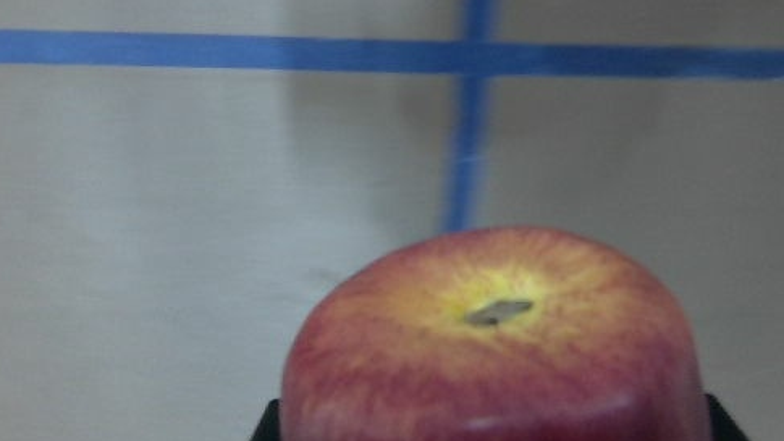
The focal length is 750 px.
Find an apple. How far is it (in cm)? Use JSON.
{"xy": [495, 385], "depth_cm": 12.9}
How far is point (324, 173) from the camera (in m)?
0.223
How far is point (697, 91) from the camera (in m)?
0.220
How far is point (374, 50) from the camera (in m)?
0.212
